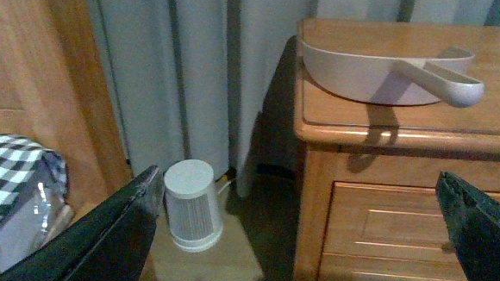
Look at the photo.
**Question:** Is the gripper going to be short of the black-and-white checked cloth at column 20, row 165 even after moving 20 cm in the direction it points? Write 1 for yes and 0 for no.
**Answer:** 0

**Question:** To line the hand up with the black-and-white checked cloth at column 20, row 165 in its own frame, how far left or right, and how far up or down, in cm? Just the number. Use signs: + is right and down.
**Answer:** -23.6, 13.2

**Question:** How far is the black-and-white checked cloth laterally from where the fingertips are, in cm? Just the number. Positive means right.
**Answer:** -23.6

